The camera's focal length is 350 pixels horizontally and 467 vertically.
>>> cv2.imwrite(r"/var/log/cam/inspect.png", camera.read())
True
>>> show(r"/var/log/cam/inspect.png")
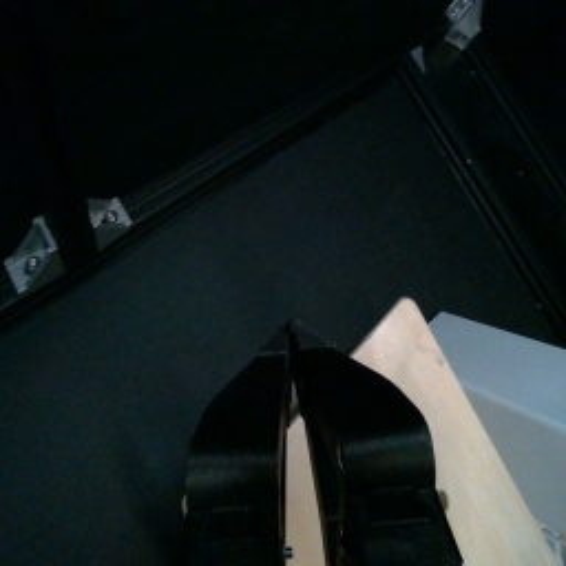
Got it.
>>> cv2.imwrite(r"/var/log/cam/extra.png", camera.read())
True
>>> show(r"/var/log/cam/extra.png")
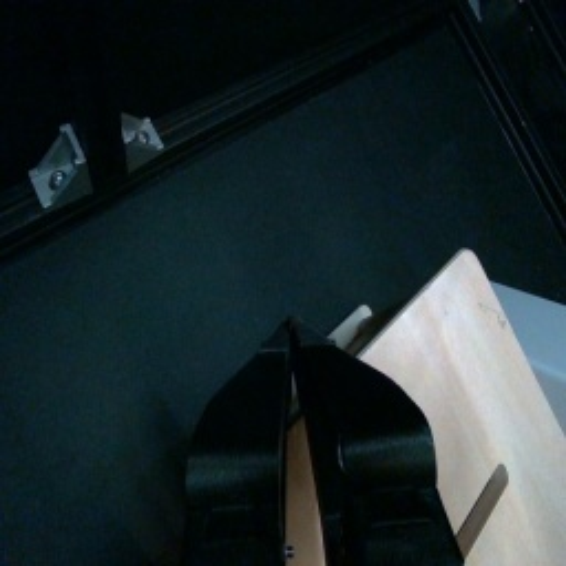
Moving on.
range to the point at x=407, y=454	7.1 cm
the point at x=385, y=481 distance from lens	7.1 cm
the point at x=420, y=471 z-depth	7.1 cm
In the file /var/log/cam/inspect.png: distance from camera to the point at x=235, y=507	7.0 cm
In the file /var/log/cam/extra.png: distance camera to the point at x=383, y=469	7.1 cm
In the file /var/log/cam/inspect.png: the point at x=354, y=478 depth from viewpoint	7.1 cm
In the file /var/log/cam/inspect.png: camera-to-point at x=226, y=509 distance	7.0 cm
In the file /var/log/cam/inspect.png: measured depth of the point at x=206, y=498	7.0 cm
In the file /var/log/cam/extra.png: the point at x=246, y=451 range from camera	7.1 cm
